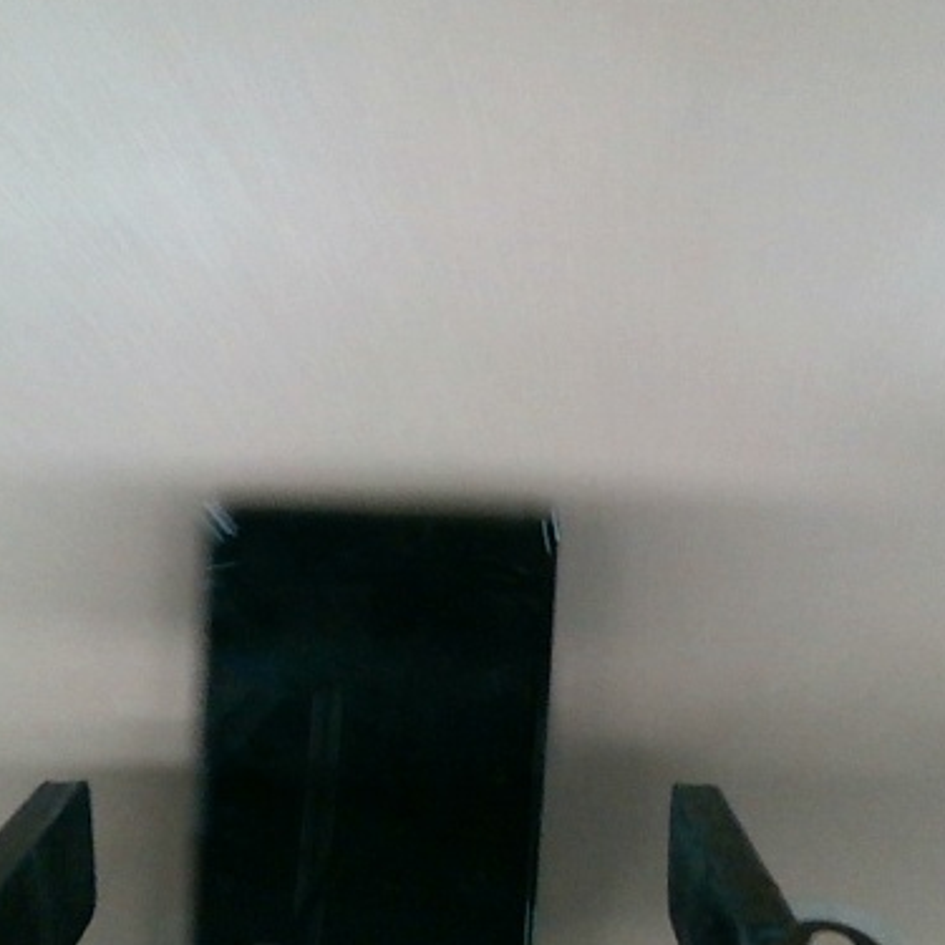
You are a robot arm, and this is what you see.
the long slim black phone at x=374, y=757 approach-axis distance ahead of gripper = 1.6 centimetres
